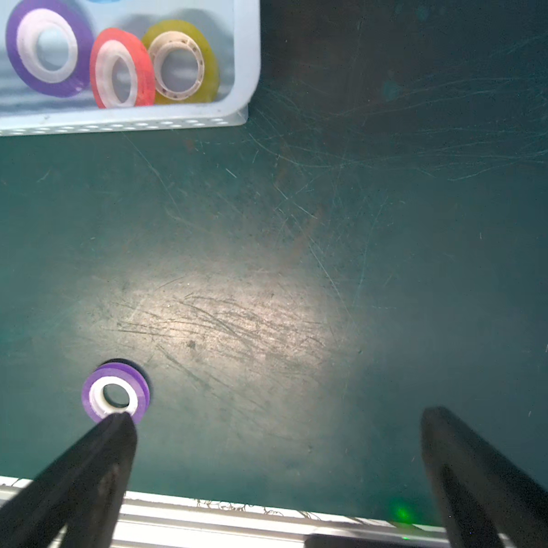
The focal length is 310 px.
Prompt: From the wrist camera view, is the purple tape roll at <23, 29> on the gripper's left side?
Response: yes

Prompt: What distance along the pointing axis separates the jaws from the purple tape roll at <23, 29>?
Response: 0.181 m

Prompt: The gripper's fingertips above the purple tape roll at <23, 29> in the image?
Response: no

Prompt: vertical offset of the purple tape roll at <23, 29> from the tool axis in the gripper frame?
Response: 0.127 m up

